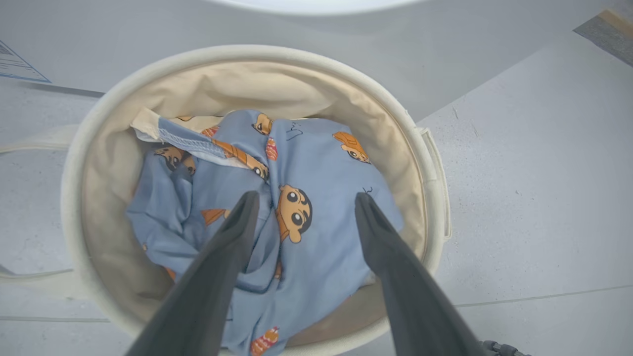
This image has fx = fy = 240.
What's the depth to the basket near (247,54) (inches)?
8.5 in
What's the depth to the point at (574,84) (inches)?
29.1 in
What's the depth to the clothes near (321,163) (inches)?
8.3 in
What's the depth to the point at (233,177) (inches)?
7.7 in
